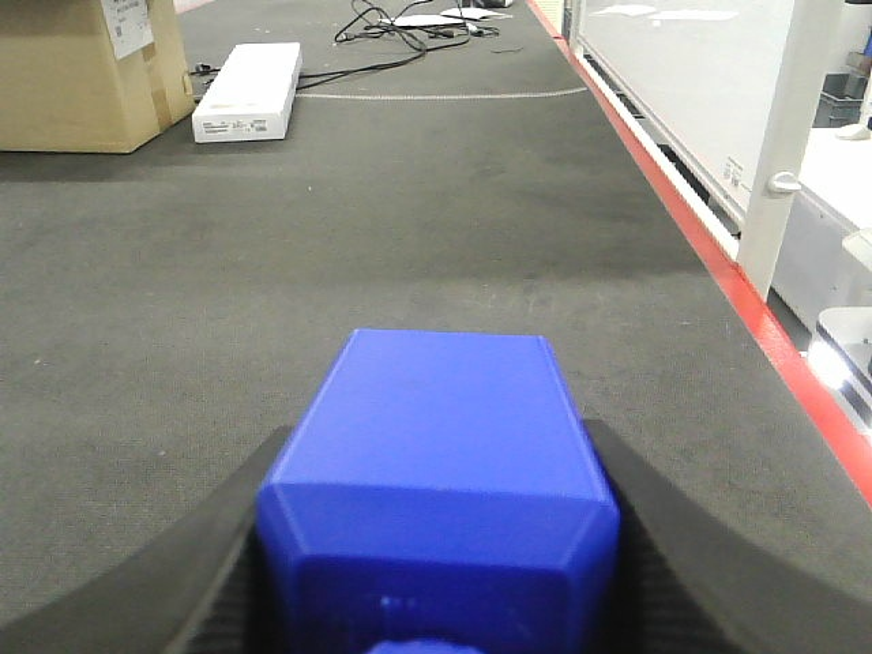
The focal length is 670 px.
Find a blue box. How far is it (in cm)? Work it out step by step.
Position in the image: (439, 511)
Endpoints: (259, 491), (612, 491)
Apparent span = 612 - 259 = 353 px
Actual span ~ 4.6 cm
Depth = focal length * actual span / apparent span = 670 * 4.6 / 353 = 8.7 cm
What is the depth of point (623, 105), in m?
1.276
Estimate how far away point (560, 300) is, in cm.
64.5
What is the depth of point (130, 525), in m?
0.423
